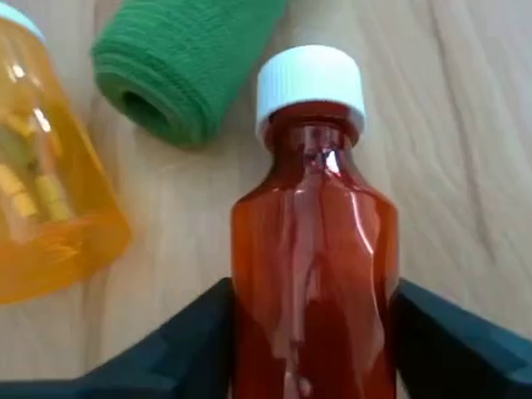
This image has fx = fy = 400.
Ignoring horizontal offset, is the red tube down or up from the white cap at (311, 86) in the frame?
down
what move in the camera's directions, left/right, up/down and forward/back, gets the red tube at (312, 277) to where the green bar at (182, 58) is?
left by 0.033m / up by 0.056m / forward by 0.026m
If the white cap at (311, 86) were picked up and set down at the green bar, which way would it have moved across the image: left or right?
left
